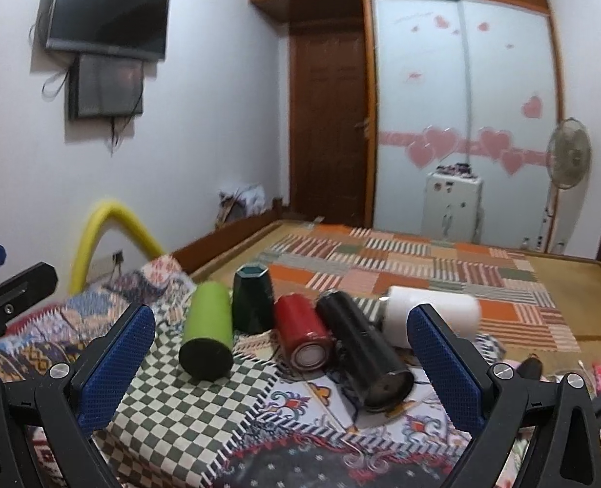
Could you work out the distance between the spot at pixel x=253, y=170 and the spot at pixel x=237, y=72 (m)? Roughly is fine.
0.9
Identify whichever of the spot at pixel x=183, y=230 and the spot at pixel x=340, y=201 lies farther from the camera.
spot at pixel x=340, y=201
If I'm looking through this camera, how far away is the spot at pixel x=253, y=170 (m)? Roughly is fine.
2.6
Depth estimate for the spot at pixel x=237, y=72, please. (Unit: m) Roughly is fine.
2.0
dist the spot at pixel x=496, y=83 to the spot at pixel x=204, y=346 (m)? Roughly is fine.
2.3
Using depth, how far is the spot at pixel x=277, y=222 from the spot at pixel x=340, y=201 (m)? Roughly is fine.
1.5
